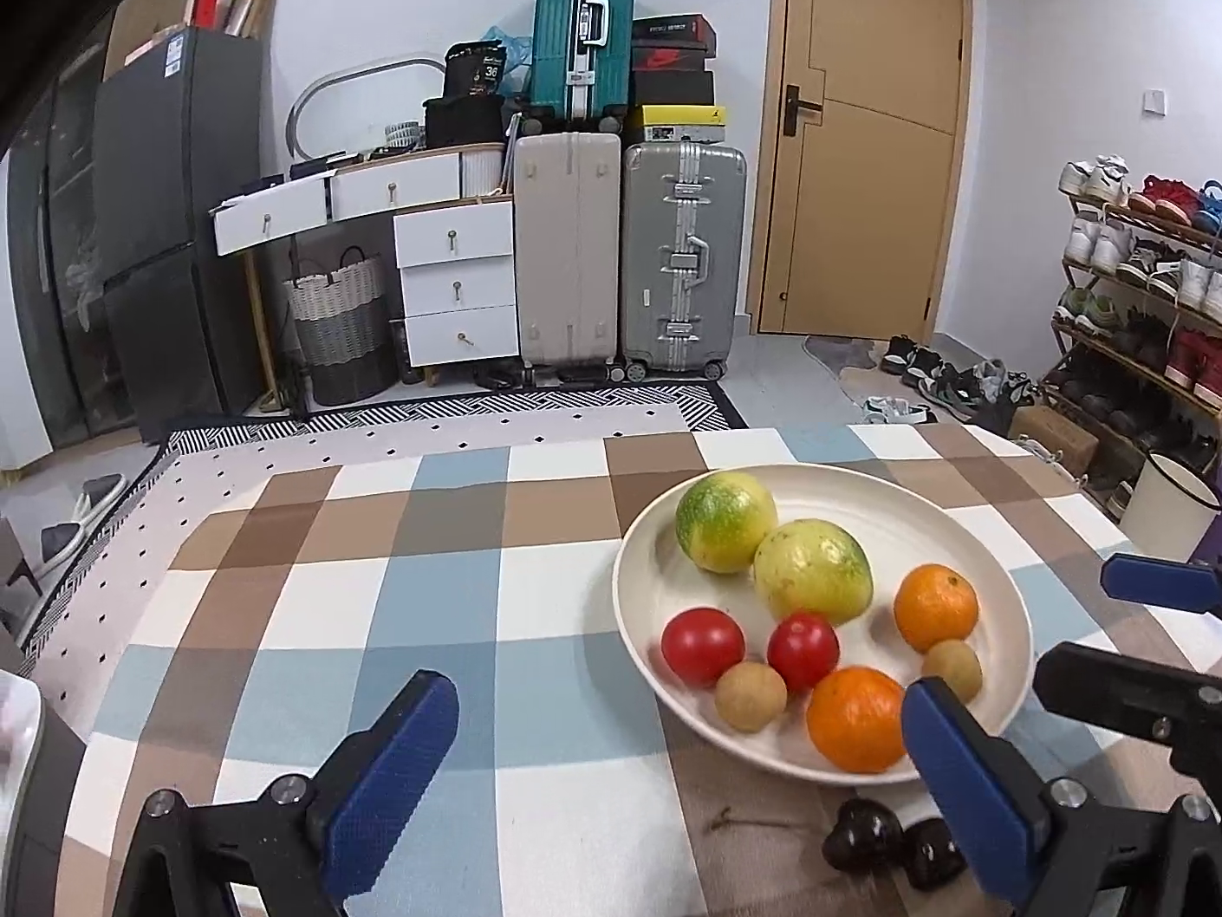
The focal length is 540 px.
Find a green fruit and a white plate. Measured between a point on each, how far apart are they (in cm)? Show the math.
Green fruit: at (724, 516), depth ≈ 30.8 cm
White plate: at (902, 531), depth ≈ 37.0 cm
Offset in the image plane ≈ 13.9 cm
Depth offset = 37.0 - 30.8 = 6.2 cm
Distance = sqrt(offset in the image plane^2 + depth offset^2) = sqrt(13.9^2 + 6.2^2) = 15.2 cm
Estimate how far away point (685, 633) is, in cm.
26.0
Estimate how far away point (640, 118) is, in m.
1.517
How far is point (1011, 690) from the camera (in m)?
0.243
